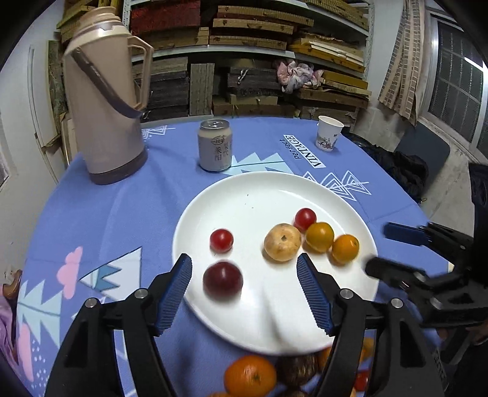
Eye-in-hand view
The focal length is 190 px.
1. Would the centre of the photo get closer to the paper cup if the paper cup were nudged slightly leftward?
Yes
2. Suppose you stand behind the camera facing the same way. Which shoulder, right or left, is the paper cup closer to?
Right
